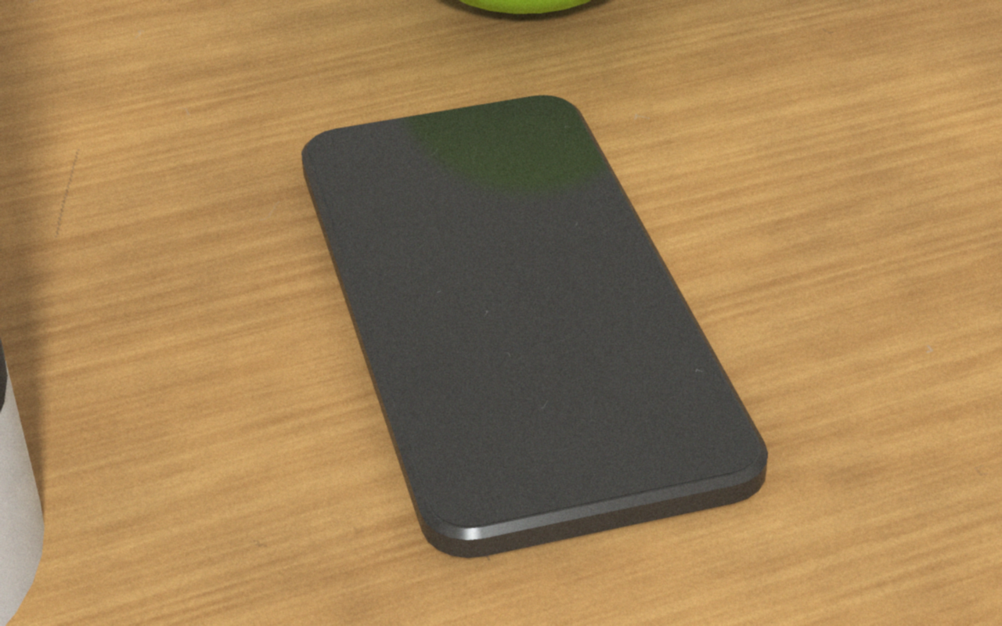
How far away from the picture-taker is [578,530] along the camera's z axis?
374 millimetres

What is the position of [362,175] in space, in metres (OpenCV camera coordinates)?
(-0.033, -0.033, 0.461)

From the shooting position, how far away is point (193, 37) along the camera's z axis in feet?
1.740

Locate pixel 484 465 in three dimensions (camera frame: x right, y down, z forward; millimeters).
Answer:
(-3, 30, 382)

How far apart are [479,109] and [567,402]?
0.373ft

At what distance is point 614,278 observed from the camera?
427 millimetres

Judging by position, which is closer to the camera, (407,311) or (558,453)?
(558,453)

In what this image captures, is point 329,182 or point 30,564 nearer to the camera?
point 30,564

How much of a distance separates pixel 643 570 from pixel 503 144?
0.139 meters

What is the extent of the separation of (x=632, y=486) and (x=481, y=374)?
0.046m

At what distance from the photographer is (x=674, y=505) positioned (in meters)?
0.377

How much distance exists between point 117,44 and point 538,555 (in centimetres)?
22.7

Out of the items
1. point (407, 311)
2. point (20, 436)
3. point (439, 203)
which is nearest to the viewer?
point (20, 436)

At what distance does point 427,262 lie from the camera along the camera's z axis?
17.08 inches

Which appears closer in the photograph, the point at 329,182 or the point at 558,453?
the point at 558,453

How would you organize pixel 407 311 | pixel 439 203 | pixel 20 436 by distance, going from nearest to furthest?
pixel 20 436
pixel 407 311
pixel 439 203

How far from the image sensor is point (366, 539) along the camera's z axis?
0.378m

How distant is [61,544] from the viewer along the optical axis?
0.379m

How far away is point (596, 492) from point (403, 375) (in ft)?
0.175

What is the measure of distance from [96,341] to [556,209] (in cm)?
11.0

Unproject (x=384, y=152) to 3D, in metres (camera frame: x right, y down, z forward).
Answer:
(-0.028, -0.039, 0.469)

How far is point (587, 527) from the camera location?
0.374 meters

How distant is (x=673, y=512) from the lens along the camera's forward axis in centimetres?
37.8
